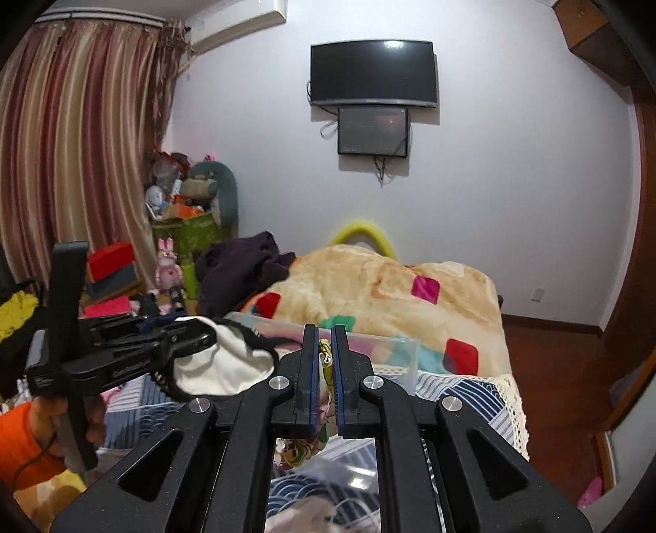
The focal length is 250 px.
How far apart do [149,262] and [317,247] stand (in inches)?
48.02

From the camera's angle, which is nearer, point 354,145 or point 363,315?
point 363,315

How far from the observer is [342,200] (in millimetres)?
1503

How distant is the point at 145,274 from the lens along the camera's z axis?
1.53m

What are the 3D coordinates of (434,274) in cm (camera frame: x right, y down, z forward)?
(34.5, 0.7, 71.6)

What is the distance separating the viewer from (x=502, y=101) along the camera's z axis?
0.91m

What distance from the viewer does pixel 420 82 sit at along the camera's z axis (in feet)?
3.30

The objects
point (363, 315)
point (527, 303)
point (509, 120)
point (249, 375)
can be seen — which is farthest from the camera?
point (527, 303)

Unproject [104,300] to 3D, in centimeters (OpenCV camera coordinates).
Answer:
(-94.3, 12.5, 80.4)

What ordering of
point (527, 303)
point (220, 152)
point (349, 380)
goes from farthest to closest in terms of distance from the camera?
point (220, 152) → point (527, 303) → point (349, 380)

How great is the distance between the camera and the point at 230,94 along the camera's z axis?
142.7cm

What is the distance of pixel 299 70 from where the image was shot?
1.23 meters

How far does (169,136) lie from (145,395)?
2.23 meters

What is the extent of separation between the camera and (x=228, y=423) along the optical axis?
0.212ft

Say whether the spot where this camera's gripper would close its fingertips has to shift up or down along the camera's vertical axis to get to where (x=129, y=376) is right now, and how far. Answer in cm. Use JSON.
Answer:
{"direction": "down", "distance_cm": 3.3}

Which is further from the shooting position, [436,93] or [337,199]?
[337,199]

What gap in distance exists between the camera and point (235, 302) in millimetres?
735

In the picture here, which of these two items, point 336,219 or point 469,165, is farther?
point 336,219

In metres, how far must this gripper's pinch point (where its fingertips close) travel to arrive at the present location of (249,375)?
0.12

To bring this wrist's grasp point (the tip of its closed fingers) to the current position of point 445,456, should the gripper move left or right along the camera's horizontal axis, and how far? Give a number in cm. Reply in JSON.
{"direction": "right", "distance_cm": 3.5}

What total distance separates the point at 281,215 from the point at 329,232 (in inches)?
13.76

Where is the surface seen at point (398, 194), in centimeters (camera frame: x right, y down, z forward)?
(45.0, -44.9, 137.4)

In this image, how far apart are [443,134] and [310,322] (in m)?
1.24

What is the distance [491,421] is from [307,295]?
574 millimetres

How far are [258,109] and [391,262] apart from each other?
1394 millimetres

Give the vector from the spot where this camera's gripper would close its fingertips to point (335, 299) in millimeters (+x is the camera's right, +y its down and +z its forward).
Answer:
(41, 40, 570)

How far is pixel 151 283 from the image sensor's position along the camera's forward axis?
61.20 inches
